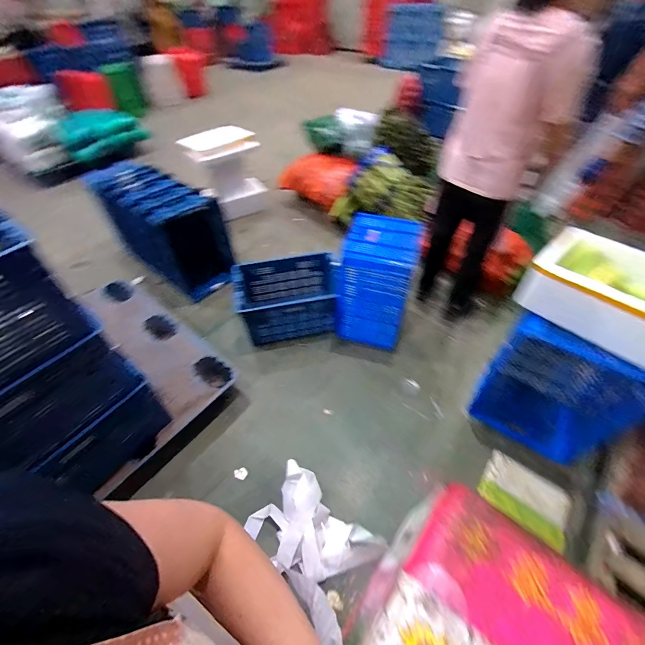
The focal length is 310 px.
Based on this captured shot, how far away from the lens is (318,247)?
268.5 cm

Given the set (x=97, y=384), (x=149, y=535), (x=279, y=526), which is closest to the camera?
(x=149, y=535)

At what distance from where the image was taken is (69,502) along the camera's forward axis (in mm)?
1080

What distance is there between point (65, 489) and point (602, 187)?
2932mm

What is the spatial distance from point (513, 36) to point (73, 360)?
1720 mm

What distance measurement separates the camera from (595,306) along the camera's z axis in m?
1.012

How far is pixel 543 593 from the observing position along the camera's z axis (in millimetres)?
419

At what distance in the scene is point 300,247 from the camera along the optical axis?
268.7 cm

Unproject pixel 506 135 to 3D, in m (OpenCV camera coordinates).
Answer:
(0.718, -0.731, 1.212)

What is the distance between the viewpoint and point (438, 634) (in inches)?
15.56

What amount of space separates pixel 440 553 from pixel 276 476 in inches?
40.79

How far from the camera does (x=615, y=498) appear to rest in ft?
3.296

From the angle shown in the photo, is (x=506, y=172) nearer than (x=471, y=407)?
Yes

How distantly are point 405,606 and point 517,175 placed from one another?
1536 mm

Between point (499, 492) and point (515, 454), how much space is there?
19.0 centimetres

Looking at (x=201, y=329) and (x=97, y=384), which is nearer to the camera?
(x=97, y=384)

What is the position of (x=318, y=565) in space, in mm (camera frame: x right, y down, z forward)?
(-13, 885, 1129)

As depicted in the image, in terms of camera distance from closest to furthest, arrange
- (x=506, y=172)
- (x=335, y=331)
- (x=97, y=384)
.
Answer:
(x=97, y=384), (x=506, y=172), (x=335, y=331)

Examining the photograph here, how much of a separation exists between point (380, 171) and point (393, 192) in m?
0.170

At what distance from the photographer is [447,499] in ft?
1.663

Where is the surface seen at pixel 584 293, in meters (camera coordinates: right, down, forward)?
(0.856, -0.094, 1.013)

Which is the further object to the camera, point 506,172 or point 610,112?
point 610,112

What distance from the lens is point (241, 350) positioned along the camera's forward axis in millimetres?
1721
